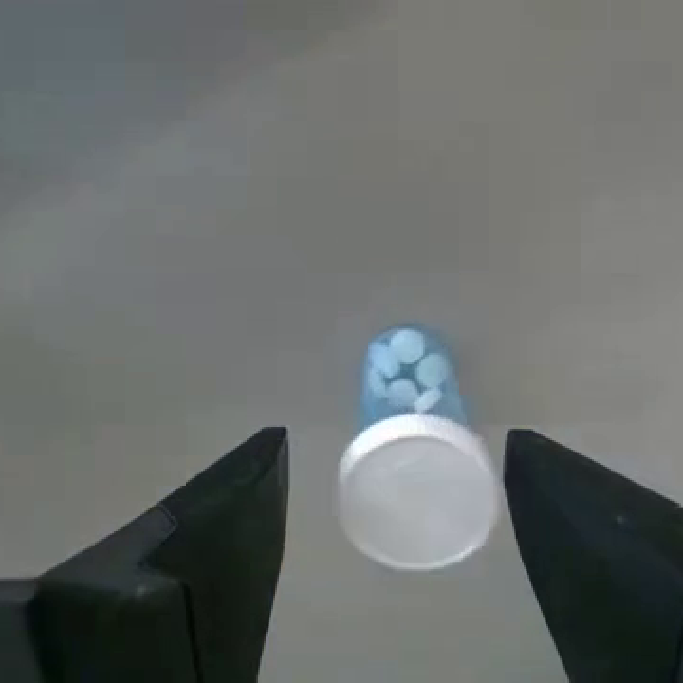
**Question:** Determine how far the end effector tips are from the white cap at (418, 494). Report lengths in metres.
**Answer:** 0.016 m

